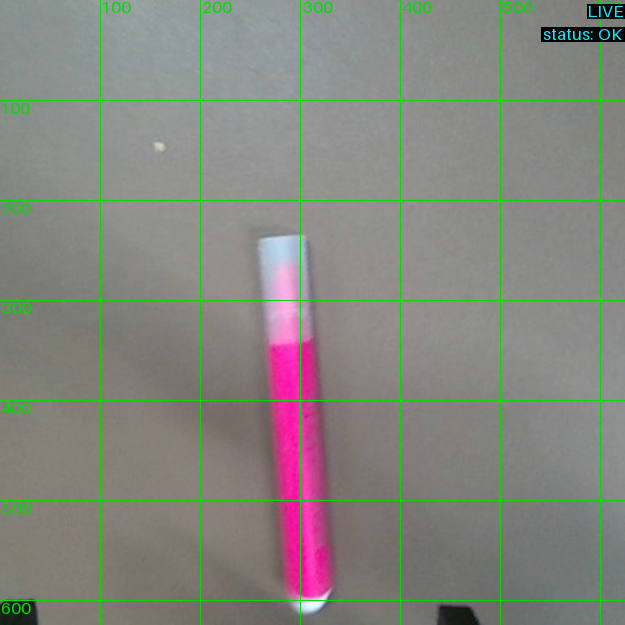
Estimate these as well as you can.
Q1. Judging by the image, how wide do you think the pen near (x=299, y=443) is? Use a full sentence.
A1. The real-world width of the pen near (x=299, y=443) is close to 17 mm.

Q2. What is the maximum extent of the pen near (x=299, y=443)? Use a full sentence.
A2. Tip to tip, the pen near (x=299, y=443) measures about 130 mm.

